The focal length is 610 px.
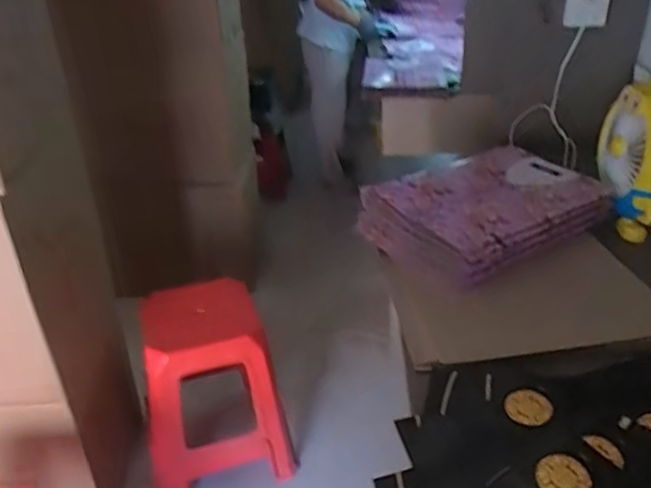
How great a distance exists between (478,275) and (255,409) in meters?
0.76

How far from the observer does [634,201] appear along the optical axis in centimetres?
114.9

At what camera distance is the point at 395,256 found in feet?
3.81

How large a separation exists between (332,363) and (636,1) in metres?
1.28

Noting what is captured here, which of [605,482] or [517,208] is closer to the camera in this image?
[605,482]

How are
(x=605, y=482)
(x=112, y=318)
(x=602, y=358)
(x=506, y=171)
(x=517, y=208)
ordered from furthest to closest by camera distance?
(x=112, y=318)
(x=506, y=171)
(x=517, y=208)
(x=602, y=358)
(x=605, y=482)

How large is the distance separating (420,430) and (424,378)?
10.0cm

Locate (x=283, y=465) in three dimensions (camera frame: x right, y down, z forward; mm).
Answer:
(-106, 559, 1530)

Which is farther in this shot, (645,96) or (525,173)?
(525,173)

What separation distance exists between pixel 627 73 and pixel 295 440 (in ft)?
4.06

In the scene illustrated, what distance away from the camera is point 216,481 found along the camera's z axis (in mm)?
1514

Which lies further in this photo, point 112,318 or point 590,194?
point 112,318

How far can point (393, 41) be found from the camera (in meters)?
2.78

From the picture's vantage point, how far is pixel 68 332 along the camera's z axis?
1869 mm

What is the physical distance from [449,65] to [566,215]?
4.213 ft

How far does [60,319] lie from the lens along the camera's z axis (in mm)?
1800

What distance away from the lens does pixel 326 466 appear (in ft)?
4.98

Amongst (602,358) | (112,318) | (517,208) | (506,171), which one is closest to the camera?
(602,358)

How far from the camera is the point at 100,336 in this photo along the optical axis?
1.90m

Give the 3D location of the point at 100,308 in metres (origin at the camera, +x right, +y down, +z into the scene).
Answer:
(-0.678, 0.195, 1.833)

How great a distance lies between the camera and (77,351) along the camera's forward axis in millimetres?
1959

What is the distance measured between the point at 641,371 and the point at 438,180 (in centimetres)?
60.7

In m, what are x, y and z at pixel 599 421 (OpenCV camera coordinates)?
(0.320, 0.208, 0.711)
